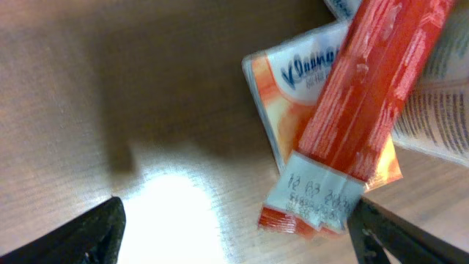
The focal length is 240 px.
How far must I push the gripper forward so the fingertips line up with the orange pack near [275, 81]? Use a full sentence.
In the pointing direction, the distance still to close between the jaws and the orange pack near [275, 81] is 0.02 meters.
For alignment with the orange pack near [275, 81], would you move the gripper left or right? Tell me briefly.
The orange pack near [275, 81] lies to the gripper's right.
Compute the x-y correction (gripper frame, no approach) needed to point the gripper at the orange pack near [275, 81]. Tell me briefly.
The gripper should go 0.02 meters right and 0.05 meters up.
